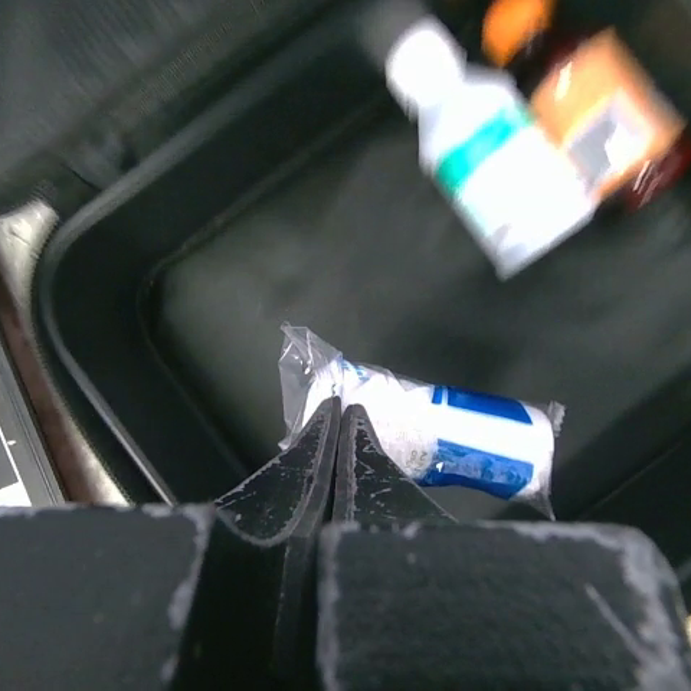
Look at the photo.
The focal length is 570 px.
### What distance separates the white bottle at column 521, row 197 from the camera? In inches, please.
Roughly 8.4 in

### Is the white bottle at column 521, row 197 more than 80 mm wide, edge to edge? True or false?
False

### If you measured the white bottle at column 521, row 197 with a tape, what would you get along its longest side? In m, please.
Roughly 0.101 m

